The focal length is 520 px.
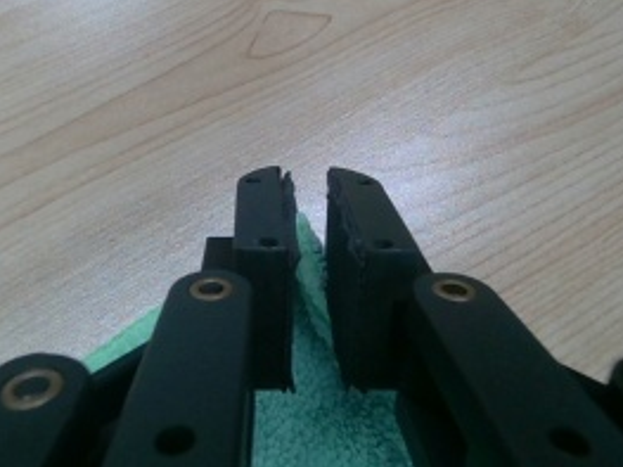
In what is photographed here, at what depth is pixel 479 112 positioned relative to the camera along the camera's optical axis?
0.517 feet

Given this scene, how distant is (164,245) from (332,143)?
55mm

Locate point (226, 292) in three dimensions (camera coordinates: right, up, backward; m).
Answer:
(-0.013, -0.009, -0.074)

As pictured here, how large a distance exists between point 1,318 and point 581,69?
0.183m

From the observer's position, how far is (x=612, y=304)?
14.1 cm

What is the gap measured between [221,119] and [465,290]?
3.59 inches

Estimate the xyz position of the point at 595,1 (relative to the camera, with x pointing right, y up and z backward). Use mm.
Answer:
(98, 80, -183)

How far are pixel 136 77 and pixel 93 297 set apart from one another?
0.065 m

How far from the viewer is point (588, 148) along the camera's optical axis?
0.521 ft

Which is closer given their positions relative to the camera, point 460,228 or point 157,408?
point 157,408

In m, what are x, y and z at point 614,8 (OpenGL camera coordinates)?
(0.104, 0.078, -0.183)

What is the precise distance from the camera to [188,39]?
152mm

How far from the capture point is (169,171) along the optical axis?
13.5 cm

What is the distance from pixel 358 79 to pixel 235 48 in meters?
0.038

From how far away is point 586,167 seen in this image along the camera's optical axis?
0.156 m

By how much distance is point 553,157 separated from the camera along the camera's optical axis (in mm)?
156

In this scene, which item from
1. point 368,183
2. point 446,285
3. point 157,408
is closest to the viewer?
point 157,408

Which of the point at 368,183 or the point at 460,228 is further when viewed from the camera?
the point at 460,228

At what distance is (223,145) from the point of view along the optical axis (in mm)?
140

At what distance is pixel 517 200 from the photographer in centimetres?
14.8

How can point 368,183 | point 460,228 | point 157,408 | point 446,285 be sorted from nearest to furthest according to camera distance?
point 157,408, point 446,285, point 368,183, point 460,228

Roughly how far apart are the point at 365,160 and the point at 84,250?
0.079 metres

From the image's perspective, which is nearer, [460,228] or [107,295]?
[107,295]
